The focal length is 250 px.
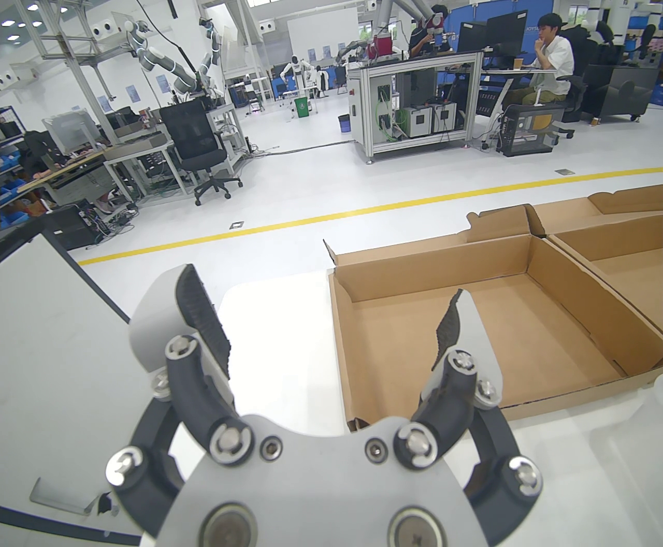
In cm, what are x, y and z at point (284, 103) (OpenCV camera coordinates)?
(-95.9, -424.1, 592.5)

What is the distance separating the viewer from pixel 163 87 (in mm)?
3555

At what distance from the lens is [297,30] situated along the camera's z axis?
4.79 m

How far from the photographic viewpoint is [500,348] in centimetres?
30.3

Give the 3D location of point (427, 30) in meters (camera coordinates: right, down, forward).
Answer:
(1.121, -2.646, 2.464)

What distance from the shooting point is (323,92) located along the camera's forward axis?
581.0 cm

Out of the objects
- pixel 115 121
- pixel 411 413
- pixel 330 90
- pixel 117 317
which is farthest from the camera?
pixel 330 90

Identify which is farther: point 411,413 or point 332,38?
point 332,38

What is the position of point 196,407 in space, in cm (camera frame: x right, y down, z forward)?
(-3.4, 3.6, 6.6)

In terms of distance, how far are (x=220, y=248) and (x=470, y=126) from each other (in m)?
3.03

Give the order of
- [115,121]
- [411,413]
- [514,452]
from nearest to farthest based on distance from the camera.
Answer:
[514,452] → [411,413] → [115,121]

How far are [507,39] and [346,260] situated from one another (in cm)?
325.0

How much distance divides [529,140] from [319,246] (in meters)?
2.57

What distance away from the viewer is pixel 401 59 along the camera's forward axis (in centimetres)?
250.4

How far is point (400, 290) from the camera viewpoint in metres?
0.40

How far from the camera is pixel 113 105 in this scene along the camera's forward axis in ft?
11.99

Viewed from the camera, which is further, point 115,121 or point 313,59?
point 313,59

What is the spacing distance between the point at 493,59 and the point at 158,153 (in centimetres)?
427.1

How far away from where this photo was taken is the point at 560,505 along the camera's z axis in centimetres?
18.3

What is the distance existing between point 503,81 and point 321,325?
3637mm

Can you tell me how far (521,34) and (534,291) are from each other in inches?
122.00

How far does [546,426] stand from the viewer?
231 mm

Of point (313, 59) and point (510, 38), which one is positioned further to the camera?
point (313, 59)
